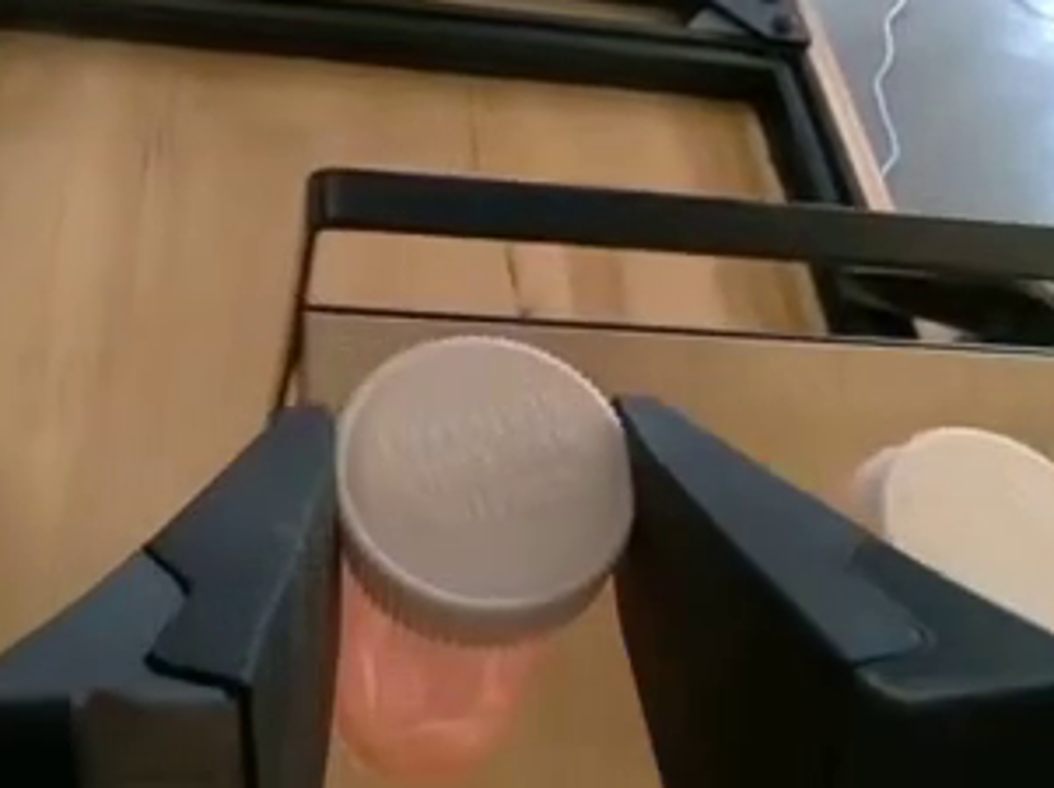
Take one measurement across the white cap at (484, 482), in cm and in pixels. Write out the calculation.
Actual size ≈ 2.6 cm
Edges: (484, 341), (484, 642)
Apparent size = 642 - 341 = 301 px
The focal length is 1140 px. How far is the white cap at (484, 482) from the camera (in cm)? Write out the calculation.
Distance = focal length · actual size / apparent size = 1140 · 2.6 / 301 = 9.8 cm
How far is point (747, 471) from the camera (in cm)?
8.9
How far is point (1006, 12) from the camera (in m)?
2.038
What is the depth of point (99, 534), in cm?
31.1
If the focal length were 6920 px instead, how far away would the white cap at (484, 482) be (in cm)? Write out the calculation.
Distance = focal length · actual size / apparent size = 6920 · 2.6 / 301 = 59.8 cm
